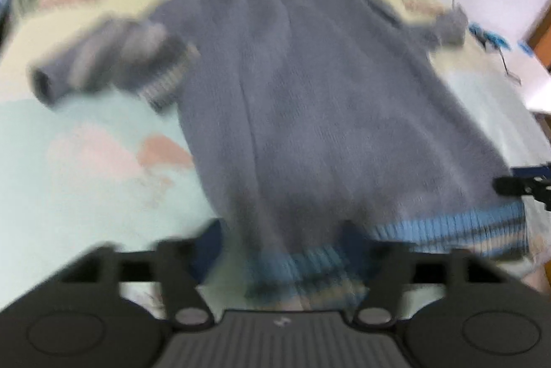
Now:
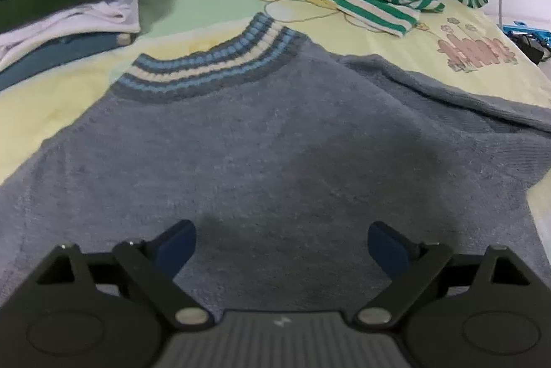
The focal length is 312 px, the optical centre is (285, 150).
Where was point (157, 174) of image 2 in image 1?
[260, 2]
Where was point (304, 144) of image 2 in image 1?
[330, 8]
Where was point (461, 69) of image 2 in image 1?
[412, 11]
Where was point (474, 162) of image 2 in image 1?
[410, 35]
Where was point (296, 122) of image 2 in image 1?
[326, 1]
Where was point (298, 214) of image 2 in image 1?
[329, 25]
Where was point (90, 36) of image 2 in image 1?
out of view
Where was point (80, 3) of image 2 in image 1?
out of view
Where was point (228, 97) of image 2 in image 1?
out of view
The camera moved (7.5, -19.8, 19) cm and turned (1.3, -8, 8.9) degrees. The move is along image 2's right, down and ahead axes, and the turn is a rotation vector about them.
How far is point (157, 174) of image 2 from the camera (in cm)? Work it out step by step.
Same point in image 1: (260, 2)
Lens distortion: too large to triangulate
Estimated depth ≈ 19.3 cm
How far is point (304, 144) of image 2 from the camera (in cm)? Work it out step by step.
Same point in image 1: (330, 8)
Lens distortion: too large to triangulate
Estimated depth ≈ 20.7 cm
